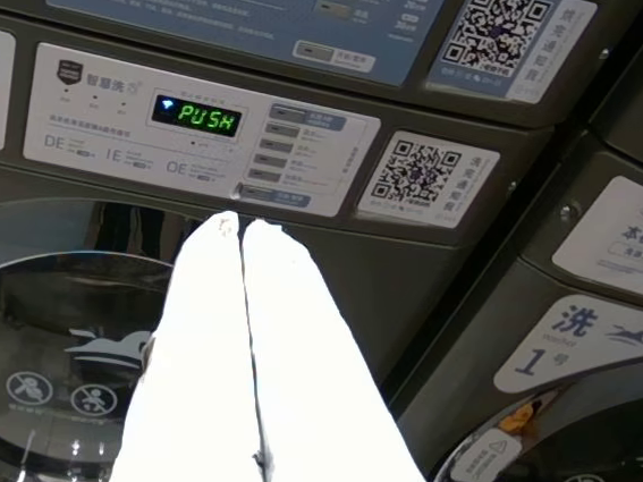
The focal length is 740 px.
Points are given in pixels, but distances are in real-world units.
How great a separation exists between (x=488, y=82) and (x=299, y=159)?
15.8cm

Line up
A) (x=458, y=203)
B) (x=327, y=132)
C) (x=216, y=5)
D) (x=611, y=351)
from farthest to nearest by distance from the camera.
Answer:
(x=611, y=351)
(x=458, y=203)
(x=327, y=132)
(x=216, y=5)

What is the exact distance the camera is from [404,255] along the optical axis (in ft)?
2.458

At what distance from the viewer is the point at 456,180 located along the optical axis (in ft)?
2.299

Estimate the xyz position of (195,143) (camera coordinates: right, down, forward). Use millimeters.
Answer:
(-104, -80, 613)

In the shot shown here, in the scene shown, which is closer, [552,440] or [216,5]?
[216,5]

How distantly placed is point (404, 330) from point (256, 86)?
0.349 m

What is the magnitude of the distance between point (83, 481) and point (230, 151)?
1.738ft

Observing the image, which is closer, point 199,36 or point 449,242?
point 199,36

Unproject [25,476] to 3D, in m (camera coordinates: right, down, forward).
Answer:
(-0.375, 0.300, 0.885)

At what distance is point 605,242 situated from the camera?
2.454 feet

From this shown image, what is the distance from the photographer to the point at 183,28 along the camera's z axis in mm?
547

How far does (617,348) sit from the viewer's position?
83.2cm

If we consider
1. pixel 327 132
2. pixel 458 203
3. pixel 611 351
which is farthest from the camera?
pixel 611 351

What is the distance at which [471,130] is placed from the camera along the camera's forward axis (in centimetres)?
66.7

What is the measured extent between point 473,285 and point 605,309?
0.124m

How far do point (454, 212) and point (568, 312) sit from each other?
17.1 cm

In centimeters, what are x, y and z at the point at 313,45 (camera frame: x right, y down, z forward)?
(-0.9, -14.5, 57.8)

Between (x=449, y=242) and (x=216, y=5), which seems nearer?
(x=216, y=5)

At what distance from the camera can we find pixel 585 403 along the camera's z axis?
2.936 ft

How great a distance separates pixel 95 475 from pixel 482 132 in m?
0.615

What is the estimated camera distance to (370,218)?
0.707 meters

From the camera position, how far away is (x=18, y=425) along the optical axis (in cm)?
83.5
